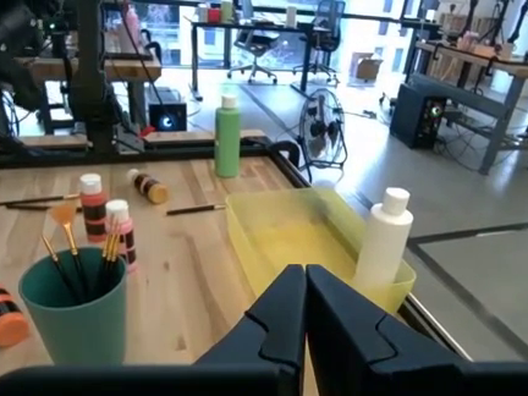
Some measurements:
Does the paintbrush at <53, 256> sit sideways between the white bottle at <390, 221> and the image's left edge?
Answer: Yes.
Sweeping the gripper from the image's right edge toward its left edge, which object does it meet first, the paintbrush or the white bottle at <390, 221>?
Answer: The white bottle.
